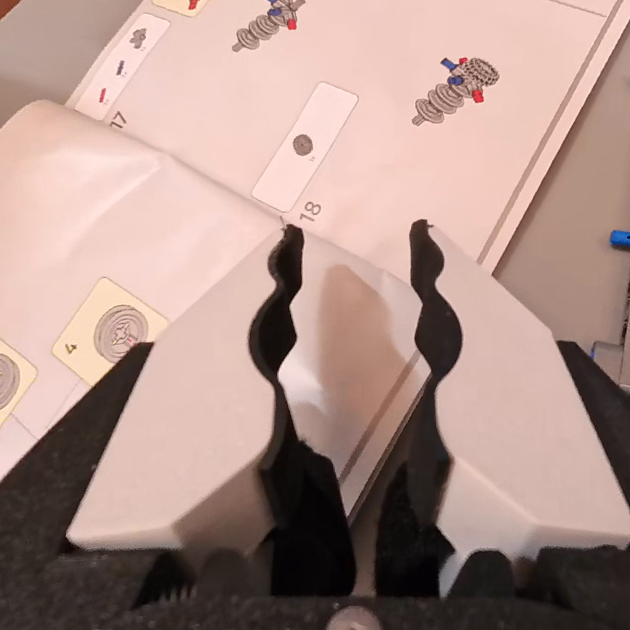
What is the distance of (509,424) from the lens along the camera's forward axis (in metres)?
0.076

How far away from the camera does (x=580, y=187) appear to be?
0.168 meters

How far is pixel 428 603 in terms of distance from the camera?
0.176ft

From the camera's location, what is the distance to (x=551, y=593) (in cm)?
6.0

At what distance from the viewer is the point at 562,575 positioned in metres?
0.058

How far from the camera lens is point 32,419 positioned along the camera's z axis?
0.185 metres

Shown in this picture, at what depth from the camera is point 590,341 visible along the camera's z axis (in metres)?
0.156

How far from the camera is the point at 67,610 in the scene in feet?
0.198

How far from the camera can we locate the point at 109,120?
215mm
